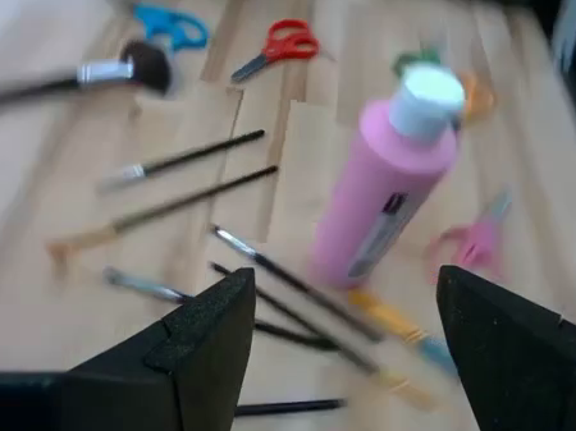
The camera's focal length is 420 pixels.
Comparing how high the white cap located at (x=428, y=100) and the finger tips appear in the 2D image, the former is higher.
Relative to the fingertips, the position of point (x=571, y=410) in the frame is lower.
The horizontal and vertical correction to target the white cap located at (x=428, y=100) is 4 cm to the right and 4 cm up.
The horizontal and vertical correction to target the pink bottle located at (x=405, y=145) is 3 cm to the right and 2 cm up.
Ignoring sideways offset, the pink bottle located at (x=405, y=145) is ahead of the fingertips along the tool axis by 9 cm.
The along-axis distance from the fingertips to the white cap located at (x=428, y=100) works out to 8 cm.
